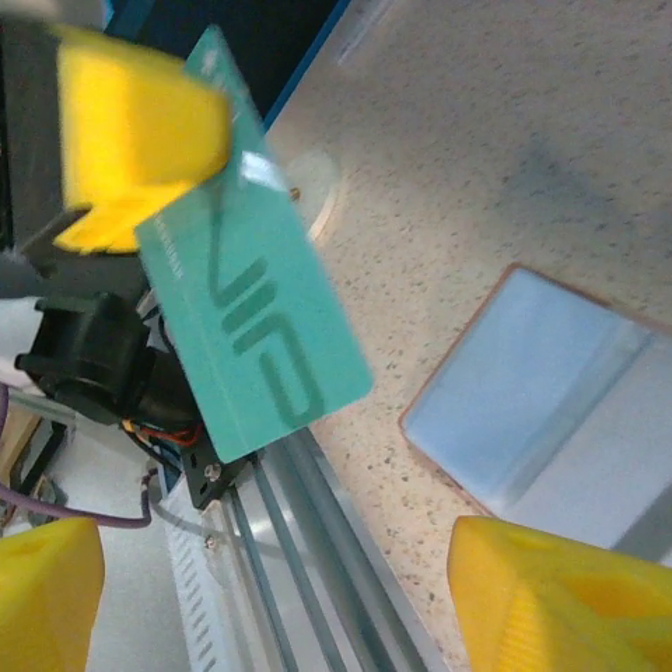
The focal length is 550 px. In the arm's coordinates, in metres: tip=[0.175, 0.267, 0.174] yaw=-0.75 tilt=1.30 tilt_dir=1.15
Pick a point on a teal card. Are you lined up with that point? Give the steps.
Teal card: pixel (269, 353)
Where the gripper would land, going straight down: (668, 657)
Offset right in the picture: about 0.003 m
Offset up in the picture: about 0.040 m
Picture right, in the arm's axes = (cos(yaw), sin(yaw)) = (cos(-0.75), sin(-0.75)) = (0.732, -0.682)
Picture up, in the arm's axes = (-sin(yaw), cos(yaw)) = (0.682, 0.732)
Move = offset right * picture right + offset up * picture up = 0.003 * (0.732, -0.682) + 0.040 * (0.682, 0.732) = (0.029, 0.027) m
New position = tip + move = (0.175, 0.267) + (0.029, 0.027) = (0.204, 0.294) m
Length of the move = sqrt(0.029^2 + 0.027^2) = 0.040 m
Lined up (within 0.02 m)? 0.040 >= 0.02, so no
